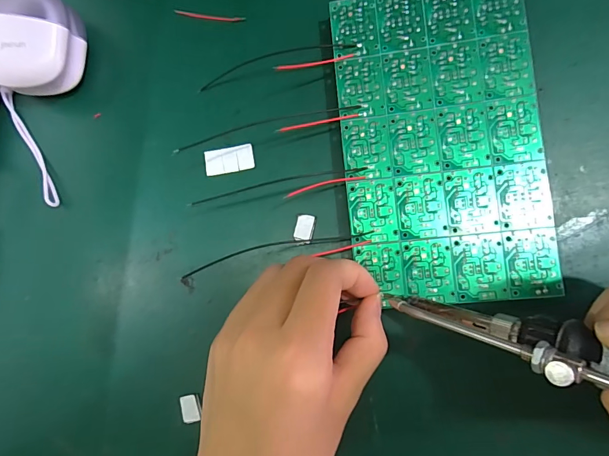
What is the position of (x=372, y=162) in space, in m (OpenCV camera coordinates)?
(0.037, -0.036, 0.214)

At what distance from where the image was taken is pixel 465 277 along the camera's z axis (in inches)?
7.97

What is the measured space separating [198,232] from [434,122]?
15.2 cm

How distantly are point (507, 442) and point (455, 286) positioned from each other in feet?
0.306

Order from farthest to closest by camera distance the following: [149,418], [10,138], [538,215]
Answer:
[10,138]
[149,418]
[538,215]

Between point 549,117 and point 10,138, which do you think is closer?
point 549,117

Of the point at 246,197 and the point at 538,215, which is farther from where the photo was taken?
the point at 246,197

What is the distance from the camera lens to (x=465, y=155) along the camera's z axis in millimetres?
207

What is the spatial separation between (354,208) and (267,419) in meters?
0.114

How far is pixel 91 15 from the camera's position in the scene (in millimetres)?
265

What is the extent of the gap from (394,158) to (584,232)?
108 millimetres

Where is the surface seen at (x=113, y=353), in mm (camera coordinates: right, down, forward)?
(-119, 78, 243)

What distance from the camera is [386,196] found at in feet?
0.694

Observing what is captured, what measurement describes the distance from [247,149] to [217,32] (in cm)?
7.9

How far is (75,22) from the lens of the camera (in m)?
0.244

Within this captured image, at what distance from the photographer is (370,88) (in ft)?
0.711

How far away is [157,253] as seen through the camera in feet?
0.801

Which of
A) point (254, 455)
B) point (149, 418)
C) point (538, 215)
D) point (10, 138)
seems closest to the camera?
point (254, 455)

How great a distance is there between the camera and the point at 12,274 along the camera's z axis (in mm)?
262

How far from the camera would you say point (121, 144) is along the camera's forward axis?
0.251 metres

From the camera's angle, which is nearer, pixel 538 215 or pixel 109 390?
pixel 538 215

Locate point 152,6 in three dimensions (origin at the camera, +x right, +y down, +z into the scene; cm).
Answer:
(-10.1, -14.7, 25.8)

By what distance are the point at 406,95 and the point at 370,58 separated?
0.029 m
